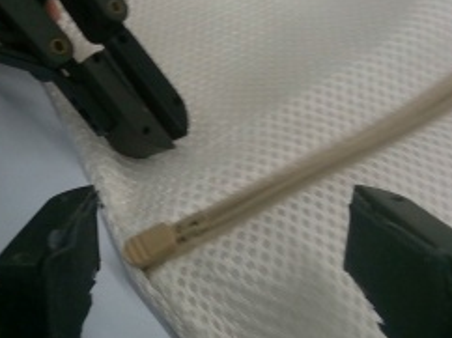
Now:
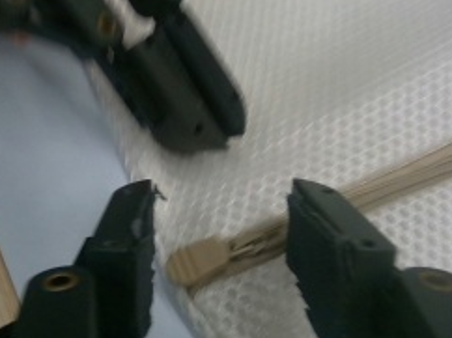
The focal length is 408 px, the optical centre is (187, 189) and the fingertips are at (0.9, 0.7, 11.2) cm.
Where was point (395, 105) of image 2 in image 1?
[317, 99]
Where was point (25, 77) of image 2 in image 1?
out of view
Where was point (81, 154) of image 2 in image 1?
[46, 165]
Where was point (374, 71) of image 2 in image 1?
[298, 74]
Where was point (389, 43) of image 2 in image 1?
[311, 50]
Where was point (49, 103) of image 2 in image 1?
[15, 124]
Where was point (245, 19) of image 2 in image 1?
[191, 39]
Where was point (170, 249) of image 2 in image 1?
[127, 237]
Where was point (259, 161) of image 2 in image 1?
[204, 156]
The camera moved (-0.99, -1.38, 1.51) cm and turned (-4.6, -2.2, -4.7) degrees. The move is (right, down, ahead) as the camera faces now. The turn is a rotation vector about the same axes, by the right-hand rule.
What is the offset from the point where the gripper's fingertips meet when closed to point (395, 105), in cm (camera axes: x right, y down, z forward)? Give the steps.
In image 1: (317, 99)
Lens distortion: small
Without the rotation = (317, 99) rotated by (4.6, 2.2, 4.7) degrees = (346, 75)
Parallax in x = 346 - 395 = -49 px
Pixels from centre = 346 - 187 = 159 px
Depth = (focal length * move right - pixels from centre * move ahead) / parallax = (408 * (-0.99) - 159 * 1.51) / (-49) = (-403.92 - 240.09) / (-49) = -644.01 / (-49) = 13.1 cm
Right of the camera = (x - centre x) * depth / focal length = (395 - 187) * 13.1 / 408 = 6.7 cm
Down from the camera = (y - centre y) * depth / focal length = (105 - 189) * 13.1 / 408 = -2.7 cm
Offset = (right, down, depth) - fingertips = (6.7, -2.7, 13.1) - (0.9, 0.7, 11.2) = (5.8, -3.4, 1.9) cm
Between the fingers? no
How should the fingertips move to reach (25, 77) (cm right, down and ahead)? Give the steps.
In image 1: out of view, so can't triangulate
Depth: about 15.6 cm
Right of the camera = (x - centre x) * depth / focal length = (25 - 187) * 15.6 / 408 = -6.2 cm
Down from the camera = (y - centre y) * depth / focal length = (77 - 189) * 15.6 / 408 = -4.3 cm
Offset = (right, down, depth) - fingertips = (-6.2, -4.3, 15.6) - (0.9, 0.7, 11.2) = (-7.1, -5.0, 4.4) cm
Between the fingers? no
